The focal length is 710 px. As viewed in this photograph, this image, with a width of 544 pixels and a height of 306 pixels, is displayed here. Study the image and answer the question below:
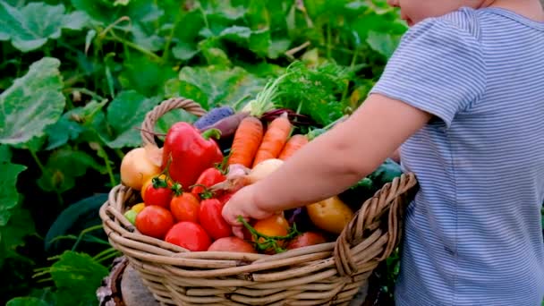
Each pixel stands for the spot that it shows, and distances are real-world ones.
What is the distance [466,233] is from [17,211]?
5.04 ft

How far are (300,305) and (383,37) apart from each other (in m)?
1.52

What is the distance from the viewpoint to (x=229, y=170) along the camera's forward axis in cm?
149

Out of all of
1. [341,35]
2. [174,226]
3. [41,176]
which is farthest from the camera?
[341,35]

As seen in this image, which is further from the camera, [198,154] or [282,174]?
[198,154]

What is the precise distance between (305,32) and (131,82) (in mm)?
731

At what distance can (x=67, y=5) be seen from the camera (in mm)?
2939

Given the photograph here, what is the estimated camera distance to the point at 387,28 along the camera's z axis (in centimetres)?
269

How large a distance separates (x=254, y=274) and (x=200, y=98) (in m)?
1.04

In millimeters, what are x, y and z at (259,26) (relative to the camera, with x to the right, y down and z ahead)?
(-48, -498, 2812)

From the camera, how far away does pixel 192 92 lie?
2.16 meters

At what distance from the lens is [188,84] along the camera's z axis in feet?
7.13

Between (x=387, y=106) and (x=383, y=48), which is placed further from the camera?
(x=383, y=48)

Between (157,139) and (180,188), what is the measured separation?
2.72 feet

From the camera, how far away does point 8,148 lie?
2188mm

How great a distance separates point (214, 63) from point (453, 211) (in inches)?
57.5

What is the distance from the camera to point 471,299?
130cm

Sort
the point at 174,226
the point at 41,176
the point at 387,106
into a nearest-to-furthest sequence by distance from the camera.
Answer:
the point at 387,106, the point at 174,226, the point at 41,176

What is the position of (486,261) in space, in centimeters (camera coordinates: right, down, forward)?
(38, 19, 128)

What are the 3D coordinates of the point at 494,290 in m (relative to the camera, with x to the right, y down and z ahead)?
(0.41, 0.25, 1.31)

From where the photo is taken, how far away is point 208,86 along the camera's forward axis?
88.7 inches

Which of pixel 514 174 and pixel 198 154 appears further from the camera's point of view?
pixel 198 154

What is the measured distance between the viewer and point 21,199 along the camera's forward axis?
2303mm
